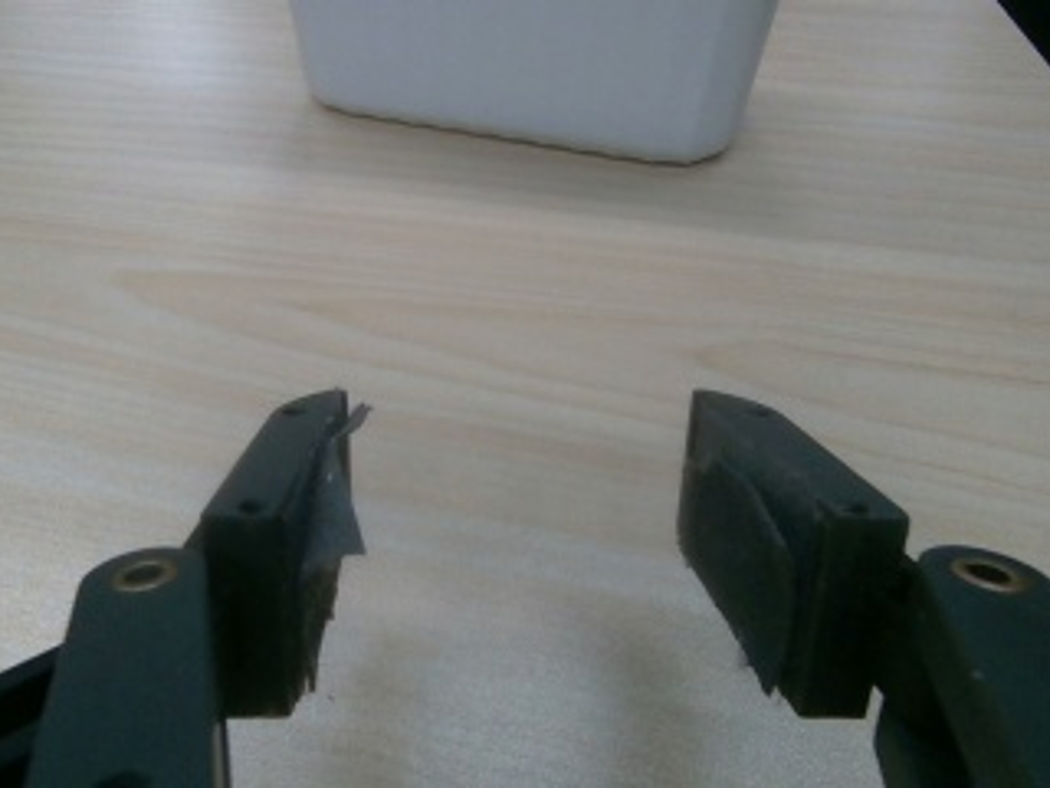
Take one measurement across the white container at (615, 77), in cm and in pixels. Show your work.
Actual size: about 13.7 cm
Edges: (310, 80), (753, 80)
Size in pixels = 753 - 310 = 443 px
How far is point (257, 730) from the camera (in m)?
0.11
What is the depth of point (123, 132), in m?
0.24
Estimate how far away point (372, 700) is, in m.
0.12
